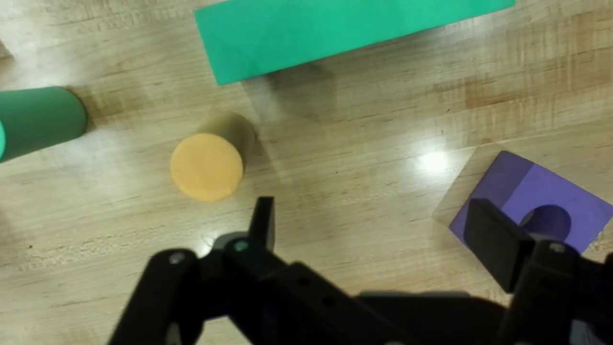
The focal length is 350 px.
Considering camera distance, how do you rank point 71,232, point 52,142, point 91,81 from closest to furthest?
point 52,142
point 91,81
point 71,232

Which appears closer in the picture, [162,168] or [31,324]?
[162,168]

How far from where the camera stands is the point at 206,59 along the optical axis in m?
0.242

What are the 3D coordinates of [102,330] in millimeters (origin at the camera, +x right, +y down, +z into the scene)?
(-175, 136, 301)

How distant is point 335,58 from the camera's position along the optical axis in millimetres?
244

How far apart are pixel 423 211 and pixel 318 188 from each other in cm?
8.6

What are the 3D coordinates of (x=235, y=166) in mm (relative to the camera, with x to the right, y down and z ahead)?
(-37, -3, 181)

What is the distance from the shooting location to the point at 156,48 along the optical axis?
0.239 meters

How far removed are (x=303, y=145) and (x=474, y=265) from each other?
0.579 feet

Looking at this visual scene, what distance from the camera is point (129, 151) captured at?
258 mm

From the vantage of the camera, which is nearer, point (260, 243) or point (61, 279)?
point (260, 243)

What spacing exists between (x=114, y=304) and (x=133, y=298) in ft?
0.818

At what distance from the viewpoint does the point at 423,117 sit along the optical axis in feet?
0.844

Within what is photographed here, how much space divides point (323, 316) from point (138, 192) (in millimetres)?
232

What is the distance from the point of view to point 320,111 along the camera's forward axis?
0.254m

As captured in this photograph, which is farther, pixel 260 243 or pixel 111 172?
pixel 111 172

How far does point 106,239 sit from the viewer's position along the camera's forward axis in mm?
277

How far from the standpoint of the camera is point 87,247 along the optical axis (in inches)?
10.98

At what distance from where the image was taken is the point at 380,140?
0.261m

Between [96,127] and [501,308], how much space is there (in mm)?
267

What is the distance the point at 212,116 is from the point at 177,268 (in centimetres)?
17.0

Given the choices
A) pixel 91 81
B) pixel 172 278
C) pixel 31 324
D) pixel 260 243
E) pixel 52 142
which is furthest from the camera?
pixel 31 324

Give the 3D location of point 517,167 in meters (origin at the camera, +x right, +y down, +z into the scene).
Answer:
(0.147, -0.004, 0.244)
